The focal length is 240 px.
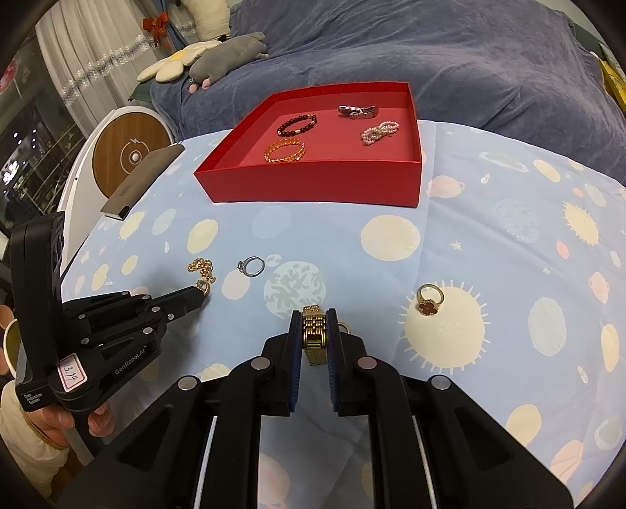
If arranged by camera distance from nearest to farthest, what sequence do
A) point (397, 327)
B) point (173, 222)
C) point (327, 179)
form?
point (397, 327), point (327, 179), point (173, 222)

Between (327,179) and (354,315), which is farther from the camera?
(327,179)

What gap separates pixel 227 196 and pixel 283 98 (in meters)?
0.240

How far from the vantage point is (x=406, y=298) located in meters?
0.163

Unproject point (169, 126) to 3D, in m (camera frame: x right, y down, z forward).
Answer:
(-0.728, -0.643, 0.931)

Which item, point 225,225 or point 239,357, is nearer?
point 239,357

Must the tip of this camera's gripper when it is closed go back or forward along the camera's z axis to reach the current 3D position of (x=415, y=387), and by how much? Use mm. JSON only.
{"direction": "back", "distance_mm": 62}

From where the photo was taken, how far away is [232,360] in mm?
165

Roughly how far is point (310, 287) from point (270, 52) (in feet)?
4.458

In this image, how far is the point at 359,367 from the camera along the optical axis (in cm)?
7.5

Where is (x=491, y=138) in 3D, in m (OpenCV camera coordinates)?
(0.247, -0.160, 0.237)

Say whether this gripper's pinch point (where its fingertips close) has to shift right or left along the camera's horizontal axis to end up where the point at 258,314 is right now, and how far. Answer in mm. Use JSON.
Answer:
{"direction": "left", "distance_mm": 45}

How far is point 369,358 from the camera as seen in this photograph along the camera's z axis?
7.9 centimetres

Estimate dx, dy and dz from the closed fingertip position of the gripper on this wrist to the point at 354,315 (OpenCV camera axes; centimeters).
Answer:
(2.8, 0.7, 3.6)

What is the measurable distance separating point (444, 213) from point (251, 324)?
191 mm

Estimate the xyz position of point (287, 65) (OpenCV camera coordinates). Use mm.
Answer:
(-96, -705, 695)

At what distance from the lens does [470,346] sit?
5.10 inches

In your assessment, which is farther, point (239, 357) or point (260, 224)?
point (260, 224)

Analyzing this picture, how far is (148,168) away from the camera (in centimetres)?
41.2

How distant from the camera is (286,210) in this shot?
24.0 centimetres

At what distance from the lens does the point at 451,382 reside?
0.062m

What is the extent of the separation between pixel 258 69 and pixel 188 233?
34.41 inches

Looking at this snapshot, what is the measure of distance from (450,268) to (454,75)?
685mm

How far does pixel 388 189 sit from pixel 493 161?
0.161 m

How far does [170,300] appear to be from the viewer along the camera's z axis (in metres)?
0.158

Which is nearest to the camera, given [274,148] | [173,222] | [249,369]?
[249,369]

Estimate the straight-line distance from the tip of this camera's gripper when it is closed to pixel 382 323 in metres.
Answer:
0.055
